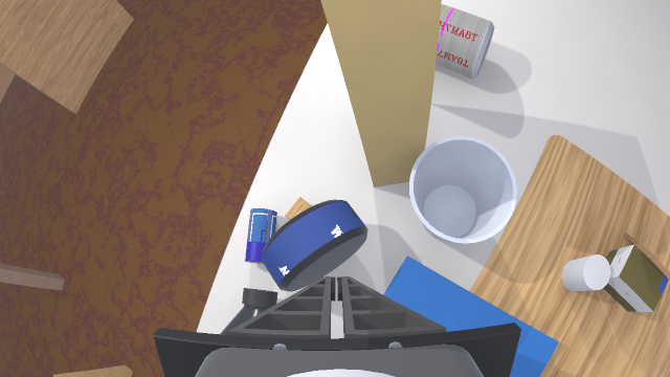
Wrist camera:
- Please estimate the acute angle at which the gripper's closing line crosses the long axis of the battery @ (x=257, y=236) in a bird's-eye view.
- Around 86°.
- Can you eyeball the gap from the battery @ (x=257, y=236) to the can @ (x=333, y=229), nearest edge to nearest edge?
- Around 0.013 metres.
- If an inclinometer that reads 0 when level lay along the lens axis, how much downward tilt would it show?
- Around 70°.
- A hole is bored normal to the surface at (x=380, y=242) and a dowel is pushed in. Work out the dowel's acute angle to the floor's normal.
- Around 0°.
